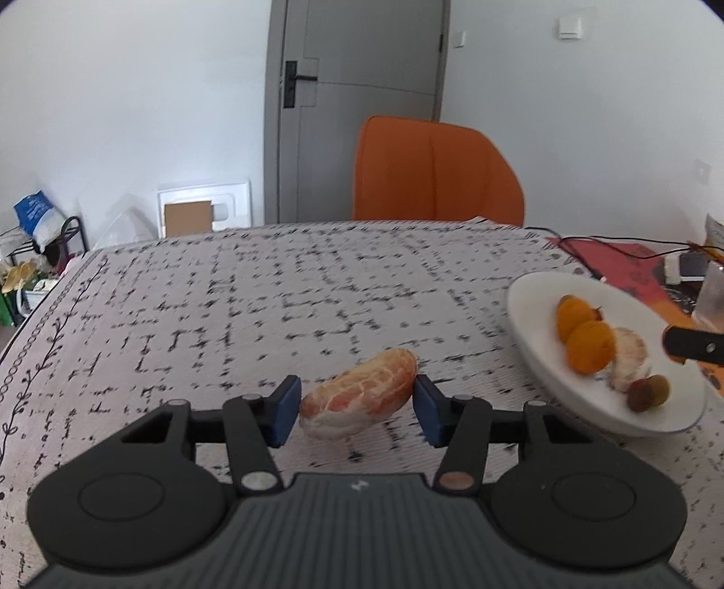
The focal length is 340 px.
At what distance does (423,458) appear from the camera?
0.166 metres

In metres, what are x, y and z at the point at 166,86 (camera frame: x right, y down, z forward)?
(-0.868, -0.973, 1.103)

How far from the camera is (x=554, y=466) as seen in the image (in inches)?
2.27

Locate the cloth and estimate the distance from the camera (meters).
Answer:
(226, 295), 0.284 meters

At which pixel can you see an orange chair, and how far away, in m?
(434,172), 0.748 m

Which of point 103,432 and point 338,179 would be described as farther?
point 338,179

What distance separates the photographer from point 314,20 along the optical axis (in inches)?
44.34

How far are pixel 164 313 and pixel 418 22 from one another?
1778 millimetres

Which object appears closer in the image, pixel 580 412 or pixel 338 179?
pixel 580 412

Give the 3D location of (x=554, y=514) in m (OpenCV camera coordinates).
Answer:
(0.035, 0.038, 0.044)

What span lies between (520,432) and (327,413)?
0.069 metres

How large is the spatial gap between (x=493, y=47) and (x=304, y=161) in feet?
3.387

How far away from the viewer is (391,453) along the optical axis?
6.64 inches

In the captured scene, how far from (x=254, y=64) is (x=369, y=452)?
1604mm

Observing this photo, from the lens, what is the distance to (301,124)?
55.13 inches

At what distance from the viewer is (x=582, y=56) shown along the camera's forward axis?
66.4 centimetres

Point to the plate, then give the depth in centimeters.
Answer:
[534,312], 25.8 centimeters

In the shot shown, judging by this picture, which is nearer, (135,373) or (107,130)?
(135,373)

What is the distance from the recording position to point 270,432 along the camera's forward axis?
0.095 metres

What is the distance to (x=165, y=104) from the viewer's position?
114.7 cm
